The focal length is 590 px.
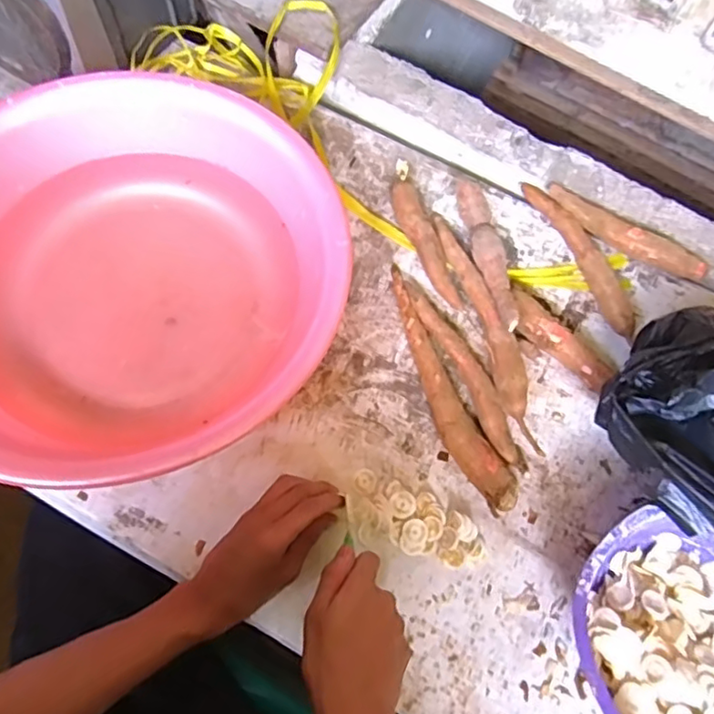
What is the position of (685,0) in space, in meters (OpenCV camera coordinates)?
(0.417, -0.452, 0.753)

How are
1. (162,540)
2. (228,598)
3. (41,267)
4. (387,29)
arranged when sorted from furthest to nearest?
(387,29) → (41,267) → (162,540) → (228,598)

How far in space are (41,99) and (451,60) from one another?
0.78 m

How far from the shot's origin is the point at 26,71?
70.4 centimetres

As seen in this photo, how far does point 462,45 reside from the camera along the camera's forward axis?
111.8 centimetres

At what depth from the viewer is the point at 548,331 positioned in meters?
0.62

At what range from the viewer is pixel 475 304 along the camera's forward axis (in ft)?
2.12

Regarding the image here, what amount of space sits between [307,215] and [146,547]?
1.158 feet

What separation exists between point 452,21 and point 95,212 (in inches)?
28.03

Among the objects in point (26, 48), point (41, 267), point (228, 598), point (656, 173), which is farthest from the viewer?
point (656, 173)

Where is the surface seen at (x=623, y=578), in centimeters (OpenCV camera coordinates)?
(23.9, 19.9, 53.3)

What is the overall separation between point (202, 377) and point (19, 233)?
24.0 cm

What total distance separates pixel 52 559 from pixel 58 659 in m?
0.20

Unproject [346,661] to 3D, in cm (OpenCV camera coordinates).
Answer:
(-0.7, 21.8, 42.4)

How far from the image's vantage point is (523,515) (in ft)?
1.89

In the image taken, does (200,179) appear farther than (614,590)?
Yes

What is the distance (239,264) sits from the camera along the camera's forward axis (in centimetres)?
64.1

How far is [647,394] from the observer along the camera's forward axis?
525 mm

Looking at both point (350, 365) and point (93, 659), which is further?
point (350, 365)

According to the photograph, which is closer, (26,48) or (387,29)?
(26,48)

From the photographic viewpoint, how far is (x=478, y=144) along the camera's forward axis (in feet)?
2.41

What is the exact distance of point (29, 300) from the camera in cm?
59.7

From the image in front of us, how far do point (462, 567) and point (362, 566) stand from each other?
0.362 feet
